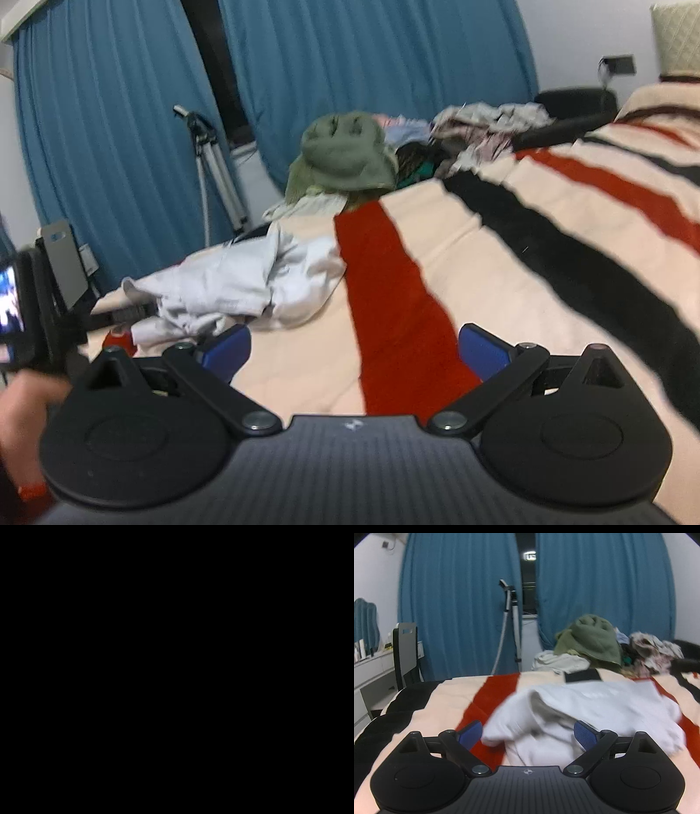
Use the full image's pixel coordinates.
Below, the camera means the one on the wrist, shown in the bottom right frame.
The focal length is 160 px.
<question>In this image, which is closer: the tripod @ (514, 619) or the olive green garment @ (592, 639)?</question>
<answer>the olive green garment</answer>
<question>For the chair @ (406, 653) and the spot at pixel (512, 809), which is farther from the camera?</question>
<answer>the chair @ (406, 653)</answer>
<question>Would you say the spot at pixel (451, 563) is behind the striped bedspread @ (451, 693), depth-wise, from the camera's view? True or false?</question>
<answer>true</answer>
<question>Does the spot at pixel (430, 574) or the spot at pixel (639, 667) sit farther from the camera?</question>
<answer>the spot at pixel (430, 574)</answer>
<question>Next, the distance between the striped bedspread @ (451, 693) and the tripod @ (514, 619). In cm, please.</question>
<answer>88.6 cm</answer>
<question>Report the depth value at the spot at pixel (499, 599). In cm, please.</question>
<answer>123.9 cm</answer>
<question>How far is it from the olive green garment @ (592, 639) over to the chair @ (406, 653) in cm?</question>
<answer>123.7 cm</answer>
